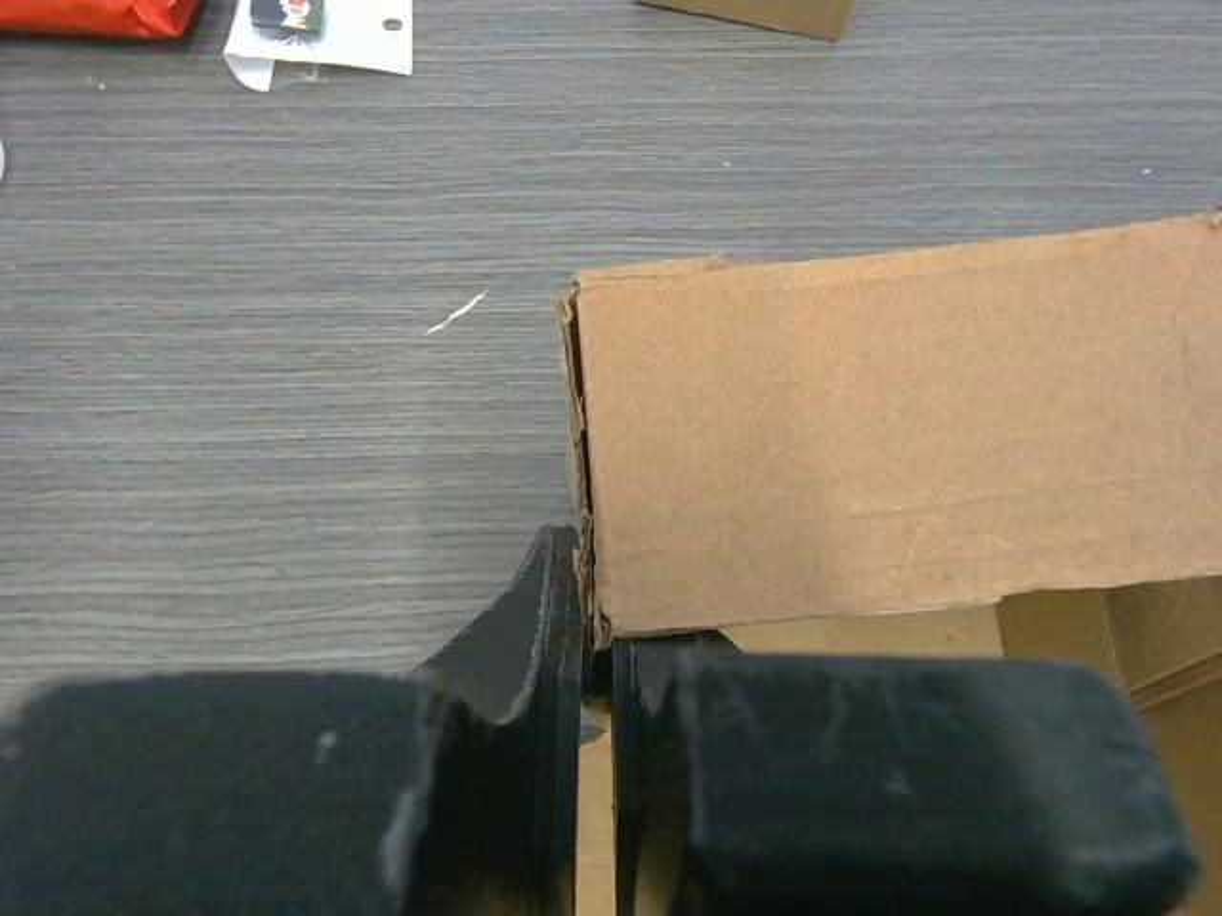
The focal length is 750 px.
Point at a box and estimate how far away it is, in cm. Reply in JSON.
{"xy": [881, 439], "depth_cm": 10.0}
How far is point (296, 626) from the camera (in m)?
0.214
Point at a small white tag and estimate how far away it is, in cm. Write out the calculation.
Position in the image: (367, 33)
Opposite edges: (226, 45), (411, 45)
Apparent size = 411 − 226 = 185 px
Actual size ≈ 6.7 cm
Depth = focal length × actual size ÷ apparent size = 750 × 6.7 ÷ 185 = 27.2 cm
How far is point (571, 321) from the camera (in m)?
0.116
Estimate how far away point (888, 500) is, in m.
0.097
